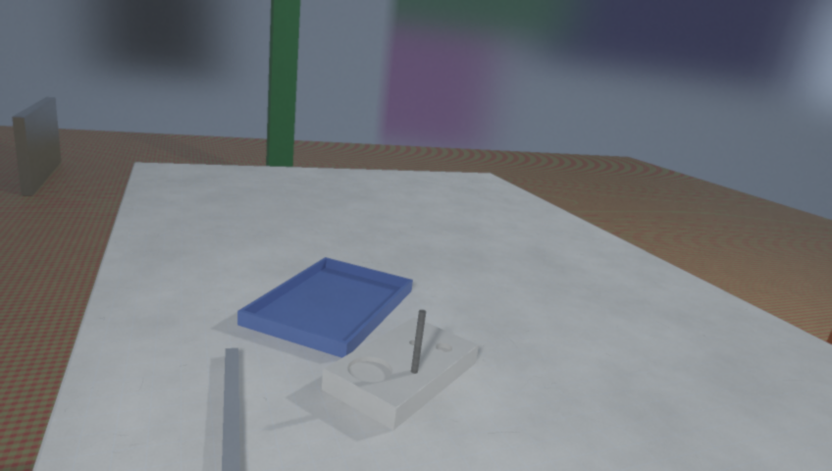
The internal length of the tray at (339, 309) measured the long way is 0.13 m.
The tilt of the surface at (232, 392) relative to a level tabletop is 0 degrees.
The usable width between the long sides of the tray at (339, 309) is 0.08 m.
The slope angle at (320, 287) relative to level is 0 degrees.
